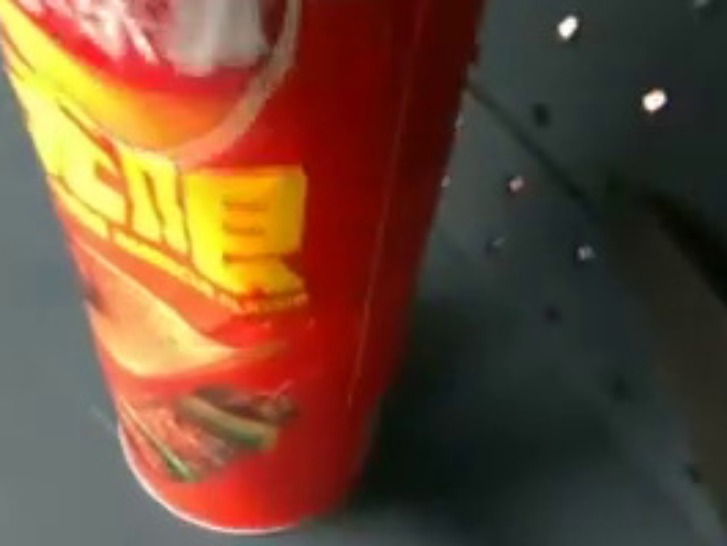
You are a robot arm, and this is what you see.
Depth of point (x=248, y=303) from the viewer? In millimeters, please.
128 millimeters
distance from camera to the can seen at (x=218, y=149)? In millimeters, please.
100 millimeters
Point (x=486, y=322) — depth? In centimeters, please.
27.1 centimeters
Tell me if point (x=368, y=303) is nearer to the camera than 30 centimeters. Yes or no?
Yes
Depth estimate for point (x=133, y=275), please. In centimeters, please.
12.6 centimeters
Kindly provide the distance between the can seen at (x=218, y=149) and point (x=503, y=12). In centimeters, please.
12.0 centimeters
